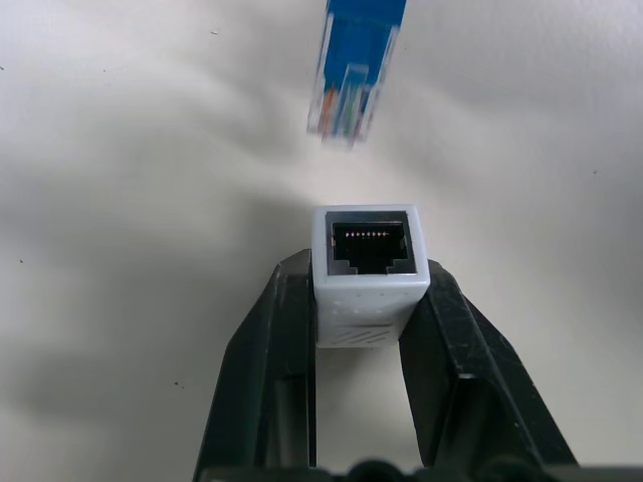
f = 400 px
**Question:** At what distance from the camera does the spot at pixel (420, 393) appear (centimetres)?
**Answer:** 7.6 centimetres

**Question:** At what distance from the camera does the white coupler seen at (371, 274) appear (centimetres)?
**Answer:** 7.5 centimetres

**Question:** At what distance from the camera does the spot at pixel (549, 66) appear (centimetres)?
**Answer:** 14.2 centimetres

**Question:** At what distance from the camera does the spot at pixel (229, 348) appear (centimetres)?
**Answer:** 6.7 centimetres

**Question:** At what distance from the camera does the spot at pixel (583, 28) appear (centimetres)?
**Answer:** 15.0 centimetres

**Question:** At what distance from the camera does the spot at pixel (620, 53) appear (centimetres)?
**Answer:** 14.9 centimetres

